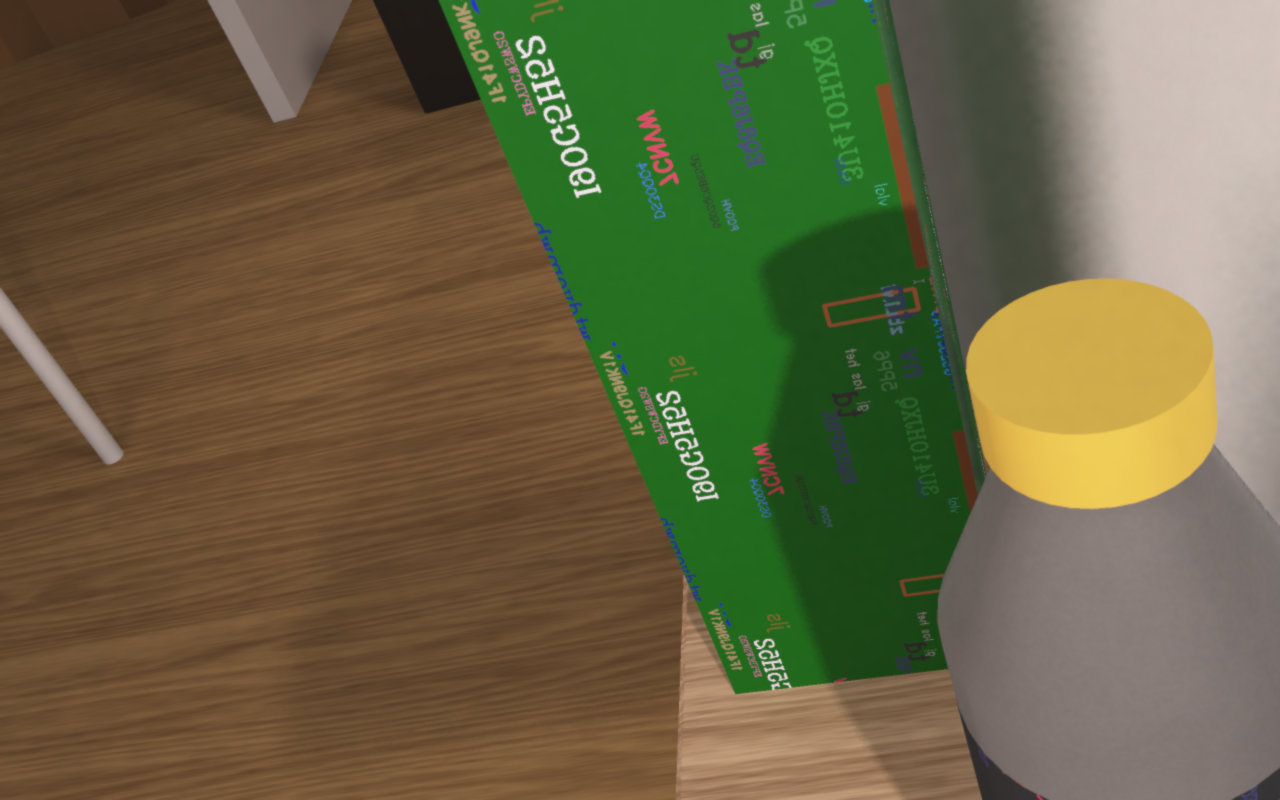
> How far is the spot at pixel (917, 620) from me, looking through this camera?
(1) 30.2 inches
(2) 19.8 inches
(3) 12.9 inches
3
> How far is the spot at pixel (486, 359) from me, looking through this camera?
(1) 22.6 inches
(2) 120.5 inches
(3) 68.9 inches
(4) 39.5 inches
3
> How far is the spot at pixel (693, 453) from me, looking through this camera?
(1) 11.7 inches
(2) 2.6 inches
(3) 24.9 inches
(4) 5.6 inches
1
